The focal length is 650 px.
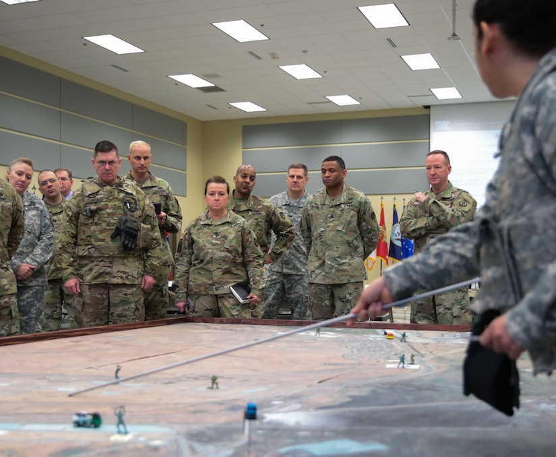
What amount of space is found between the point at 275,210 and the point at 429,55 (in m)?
4.97

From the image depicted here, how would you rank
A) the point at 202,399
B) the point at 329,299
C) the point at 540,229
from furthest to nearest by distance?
the point at 329,299, the point at 202,399, the point at 540,229

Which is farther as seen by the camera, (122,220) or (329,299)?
(329,299)

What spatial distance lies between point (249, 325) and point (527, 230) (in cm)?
253

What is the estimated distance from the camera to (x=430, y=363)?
2.21 m

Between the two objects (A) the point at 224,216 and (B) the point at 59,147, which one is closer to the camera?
(A) the point at 224,216

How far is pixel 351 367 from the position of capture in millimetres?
2146

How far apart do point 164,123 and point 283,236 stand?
7.49 metres

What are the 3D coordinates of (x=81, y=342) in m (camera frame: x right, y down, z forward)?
(-0.82, 0.48, 2.73)

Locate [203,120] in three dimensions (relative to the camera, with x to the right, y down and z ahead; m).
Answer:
(-1.53, -2.22, 13.45)

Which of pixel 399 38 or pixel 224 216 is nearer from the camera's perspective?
pixel 224 216

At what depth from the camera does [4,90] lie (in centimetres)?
852

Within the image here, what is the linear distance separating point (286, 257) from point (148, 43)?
4.29m

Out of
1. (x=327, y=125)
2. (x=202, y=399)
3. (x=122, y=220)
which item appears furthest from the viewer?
(x=327, y=125)

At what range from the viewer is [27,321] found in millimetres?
4758

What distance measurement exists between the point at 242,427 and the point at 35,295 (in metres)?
3.83

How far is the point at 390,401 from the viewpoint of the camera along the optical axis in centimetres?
163

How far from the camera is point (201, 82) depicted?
34.6 feet

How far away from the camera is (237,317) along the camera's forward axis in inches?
159

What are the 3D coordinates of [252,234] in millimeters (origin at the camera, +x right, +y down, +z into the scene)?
(-165, 41, 4215)

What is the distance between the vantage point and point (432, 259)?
133 centimetres

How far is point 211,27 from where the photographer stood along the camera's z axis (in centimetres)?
801

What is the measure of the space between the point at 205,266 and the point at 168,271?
982mm
